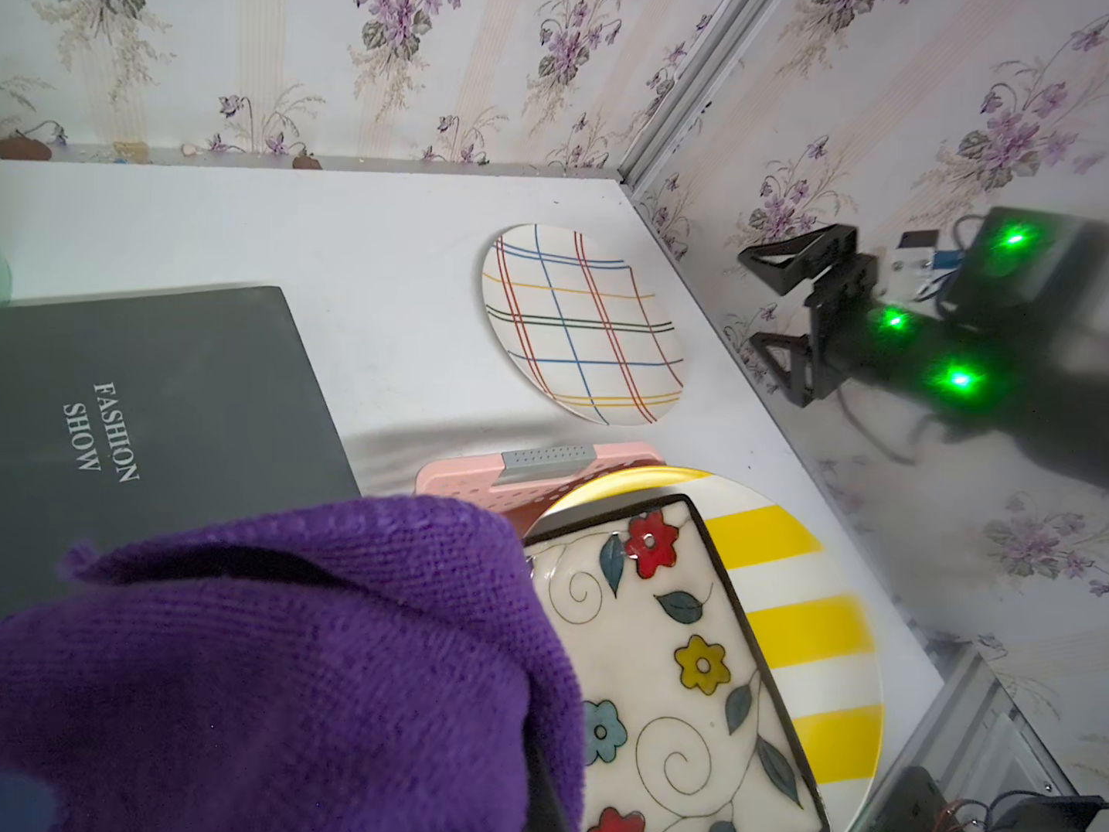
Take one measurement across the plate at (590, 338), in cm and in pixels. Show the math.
Actual size ~ 25.5 cm
Opposite edges: (503, 234), (659, 417)
Apparent size = sqrt((659 - 503)**2 + (417 - 234)**2) = 240 px
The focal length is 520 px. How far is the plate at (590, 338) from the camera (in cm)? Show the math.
Depth = focal length * actual size / apparent size = 520 * 25.5 / 240 = 55.2 cm
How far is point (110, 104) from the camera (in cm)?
42.9
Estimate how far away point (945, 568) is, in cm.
63.4
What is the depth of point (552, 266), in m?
0.59
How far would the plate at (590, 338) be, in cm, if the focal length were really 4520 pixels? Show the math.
Depth = focal length * actual size / apparent size = 4520 * 25.5 / 240 = 480.2 cm
